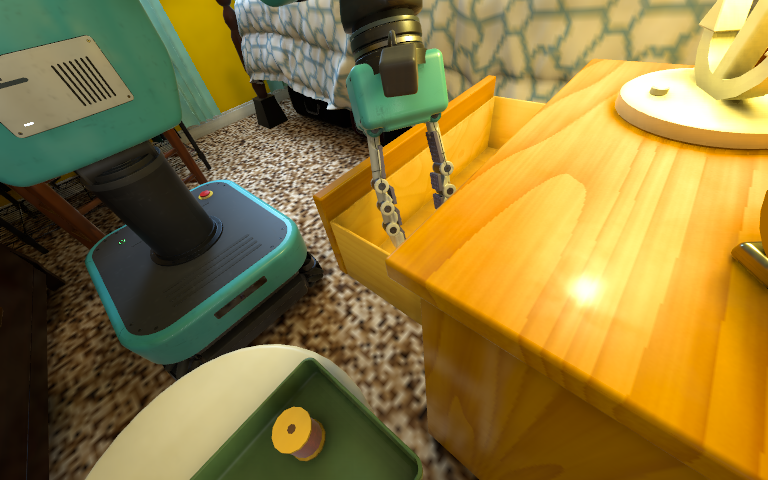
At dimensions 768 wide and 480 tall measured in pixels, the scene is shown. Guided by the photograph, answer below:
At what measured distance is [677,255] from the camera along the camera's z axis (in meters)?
0.177

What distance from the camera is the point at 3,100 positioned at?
434mm

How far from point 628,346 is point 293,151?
1722mm

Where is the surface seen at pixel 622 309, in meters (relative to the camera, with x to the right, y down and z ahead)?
(0.132, 0.038, 0.158)

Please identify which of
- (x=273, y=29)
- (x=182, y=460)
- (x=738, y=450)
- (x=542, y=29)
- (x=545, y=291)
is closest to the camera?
(x=738, y=450)

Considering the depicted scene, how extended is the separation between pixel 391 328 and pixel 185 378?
0.559m

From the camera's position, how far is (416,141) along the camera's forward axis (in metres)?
0.396

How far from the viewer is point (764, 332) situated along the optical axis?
0.141 metres

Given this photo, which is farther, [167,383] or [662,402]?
[167,383]

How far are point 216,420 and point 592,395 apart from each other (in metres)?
0.324

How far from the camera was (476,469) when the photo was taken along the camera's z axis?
0.524m

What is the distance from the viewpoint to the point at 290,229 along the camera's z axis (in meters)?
0.799

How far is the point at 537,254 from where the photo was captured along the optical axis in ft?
0.627

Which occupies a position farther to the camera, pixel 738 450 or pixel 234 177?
pixel 234 177

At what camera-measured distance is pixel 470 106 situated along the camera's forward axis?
47.0 cm

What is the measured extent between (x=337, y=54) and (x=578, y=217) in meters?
1.253

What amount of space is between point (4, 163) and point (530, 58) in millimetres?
1089

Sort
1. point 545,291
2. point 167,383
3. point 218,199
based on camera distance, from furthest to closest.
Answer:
point 218,199, point 167,383, point 545,291

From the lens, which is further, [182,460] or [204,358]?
[204,358]

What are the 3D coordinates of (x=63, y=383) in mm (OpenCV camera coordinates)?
(-919, 411, 820)

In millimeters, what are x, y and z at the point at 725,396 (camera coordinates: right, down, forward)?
(150, 69, 126)

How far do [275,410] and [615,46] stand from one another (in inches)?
36.11

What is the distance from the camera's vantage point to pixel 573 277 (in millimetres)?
176
